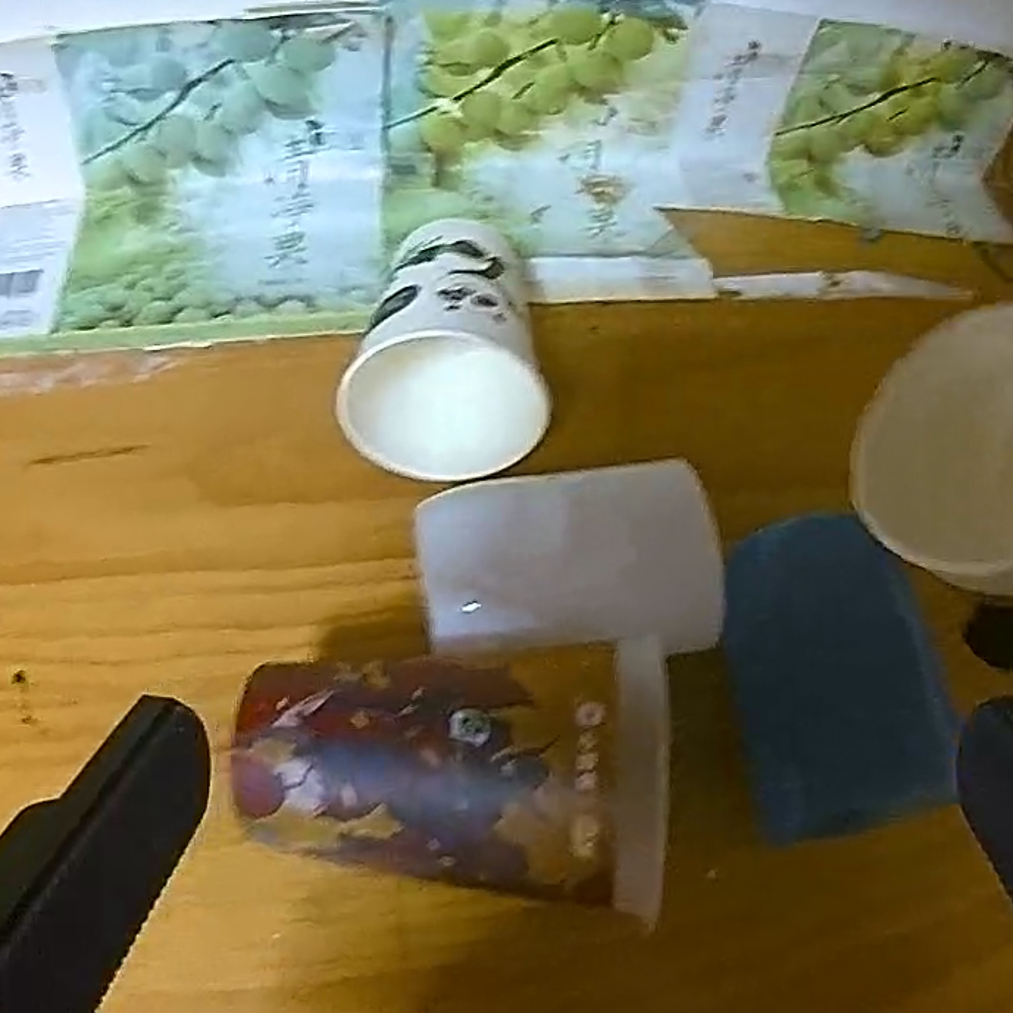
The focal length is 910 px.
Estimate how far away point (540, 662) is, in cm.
23.2
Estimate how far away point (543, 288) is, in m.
0.407
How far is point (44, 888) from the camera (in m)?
0.070
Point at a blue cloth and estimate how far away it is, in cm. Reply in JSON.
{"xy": [846, 707], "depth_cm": 25.2}
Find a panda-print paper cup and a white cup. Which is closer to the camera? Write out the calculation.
Panda-print paper cup: at (444, 396), depth ≈ 32.3 cm
White cup: at (600, 555), depth ≈ 27.3 cm
Comparison: 27.3 < 32.3
Closer to the camera: white cup
